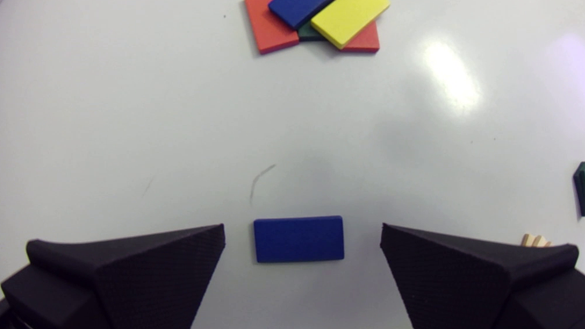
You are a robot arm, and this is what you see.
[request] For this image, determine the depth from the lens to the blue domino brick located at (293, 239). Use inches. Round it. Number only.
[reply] 5
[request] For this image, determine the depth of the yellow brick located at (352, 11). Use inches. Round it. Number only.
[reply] 5
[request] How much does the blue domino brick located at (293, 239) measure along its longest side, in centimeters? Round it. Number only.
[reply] 4
